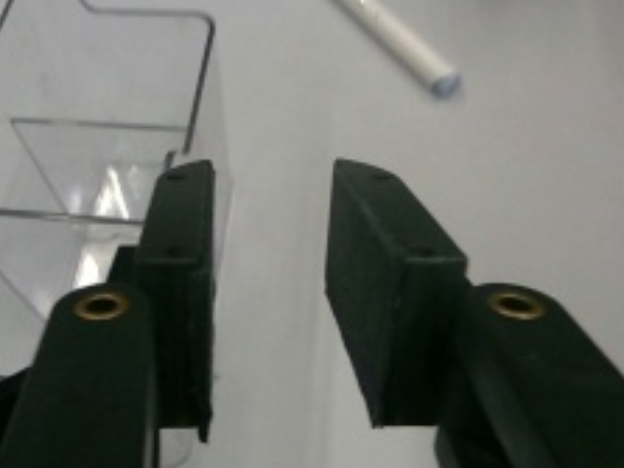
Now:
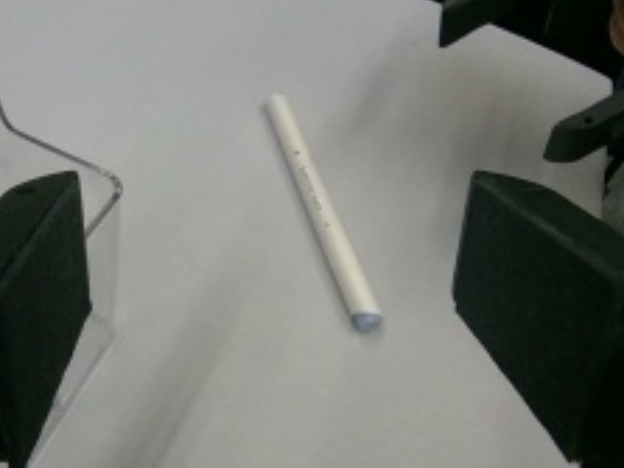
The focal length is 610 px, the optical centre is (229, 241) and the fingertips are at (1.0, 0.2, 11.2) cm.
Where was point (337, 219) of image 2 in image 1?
[383, 7]
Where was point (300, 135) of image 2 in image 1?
out of view
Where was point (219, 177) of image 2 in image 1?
[259, 15]
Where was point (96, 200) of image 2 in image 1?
[193, 44]
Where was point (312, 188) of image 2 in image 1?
out of view
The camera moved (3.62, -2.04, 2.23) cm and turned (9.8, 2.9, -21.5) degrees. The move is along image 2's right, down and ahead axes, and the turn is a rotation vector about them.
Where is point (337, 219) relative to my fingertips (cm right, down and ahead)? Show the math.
In image 1: (383, 7)
Lens distortion: small
Without the rotation = (383, 7) rotated by (-9.8, -2.9, 21.5) degrees = (398, 182)
Disparity in x = 398 - 337 = 61 px
Pixels from centre = 398 - 229 = 169 px
Depth = (focal length * move right - pixels from centre * move ahead) / disparity = (610 * 3.62 - 169 * 2.23) / 61 = (2208.2 - 376.87) / 61 = 1831.33 / 61 = 30.0 cm
Right of the camera = (x - centre x) * depth / focal length = (337 - 229) * 30.0 / 610 = 5.3 cm
Down from the camera = (y - centre y) * depth / focal length = (219 - 241) * 30.0 / 610 = -1.1 cm
From the fingertips = (right, down, depth) - fingertips = (5.3, -1.1, 30.0) - (1.0, 0.2, 11.2) = (4.3, -1.3, 18.8) cm
Would closing now pinch that exact spot? no
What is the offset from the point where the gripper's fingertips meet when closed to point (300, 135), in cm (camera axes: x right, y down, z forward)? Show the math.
In image 1: out of view, so can't triangulate
Depth: about 32.7 cm
Right of the camera = (x - centre x) * depth / focal length = (300 - 229) * 32.7 / 610 = 3.8 cm
Down from the camera = (y - centre y) * depth / focal length = (135 - 241) * 32.7 / 610 = -5.7 cm
From the fingertips = (right, down, depth) - fingertips = (3.8, -5.7, 32.7) - (1.0, 0.2, 11.2) = (2.8, -5.9, 21.5) cm
Would closing now pinch that exact spot? no
